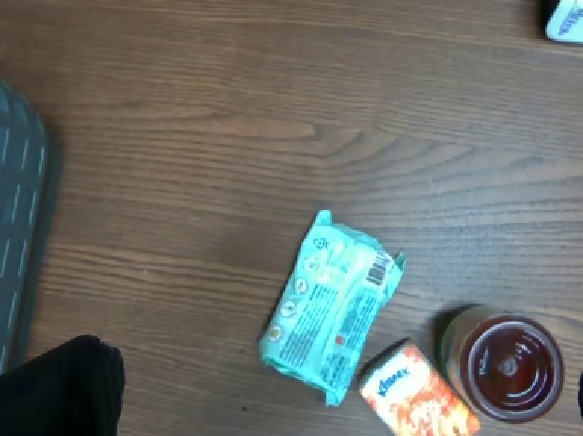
the teal packet at (347, 274) distance along gripper axis (cm): 23.1
